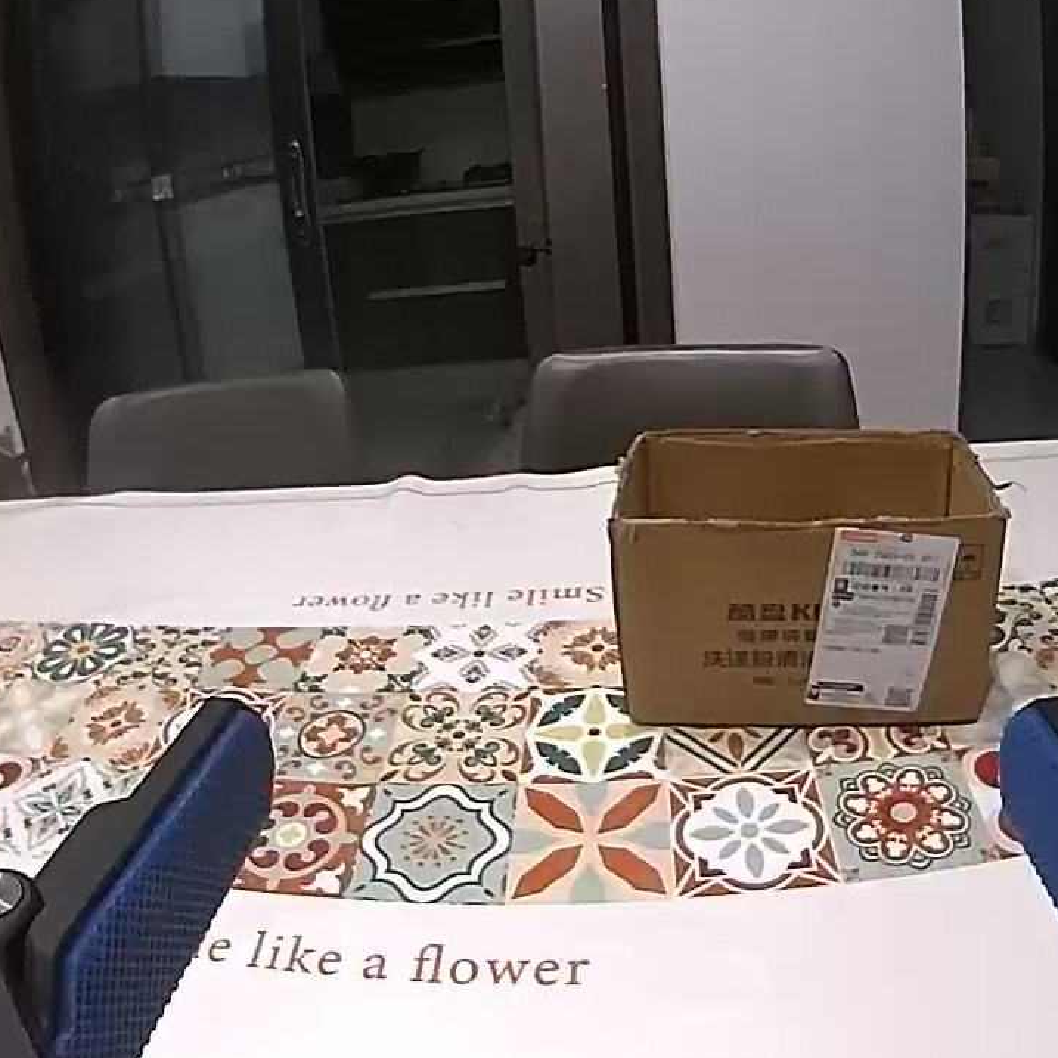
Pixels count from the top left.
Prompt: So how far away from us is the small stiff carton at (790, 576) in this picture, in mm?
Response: 516 mm

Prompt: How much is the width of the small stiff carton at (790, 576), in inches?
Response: 9.1 in

